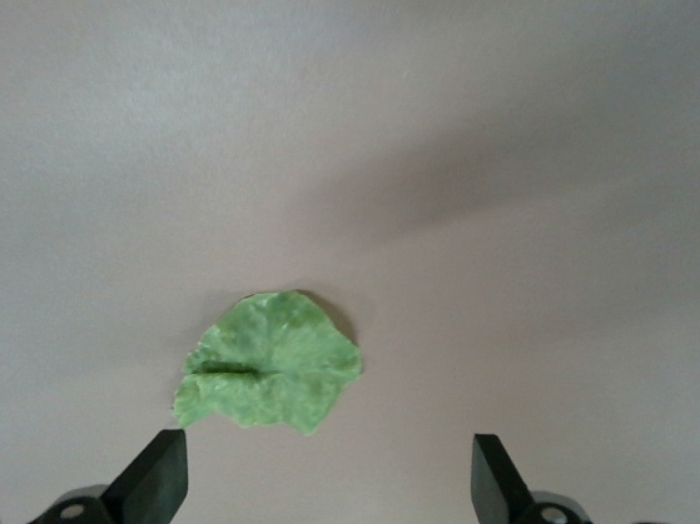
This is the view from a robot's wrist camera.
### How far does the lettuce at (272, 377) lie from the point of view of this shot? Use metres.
0.325 metres

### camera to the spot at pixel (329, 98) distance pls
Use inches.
10.0 inches

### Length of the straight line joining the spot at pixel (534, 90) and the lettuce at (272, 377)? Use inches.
9.2 inches

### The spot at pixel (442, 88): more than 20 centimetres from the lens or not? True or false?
True

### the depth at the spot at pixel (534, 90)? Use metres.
0.248 metres

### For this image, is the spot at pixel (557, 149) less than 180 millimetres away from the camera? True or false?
False

